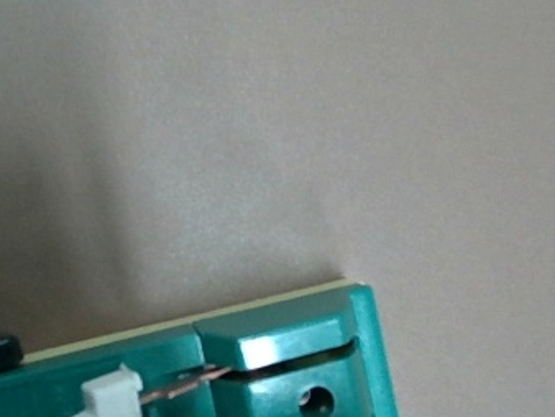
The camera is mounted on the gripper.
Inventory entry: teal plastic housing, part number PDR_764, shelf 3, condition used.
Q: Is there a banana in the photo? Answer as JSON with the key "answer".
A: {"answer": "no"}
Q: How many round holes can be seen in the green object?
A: One round hole can be seen in it.
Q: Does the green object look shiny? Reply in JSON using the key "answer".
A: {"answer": "yes"}
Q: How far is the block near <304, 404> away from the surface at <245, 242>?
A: Approx. 5.7 centimeters
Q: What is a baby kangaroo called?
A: A baby kangaroo is called a joey.
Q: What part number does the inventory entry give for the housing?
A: The part number is PDR_764.
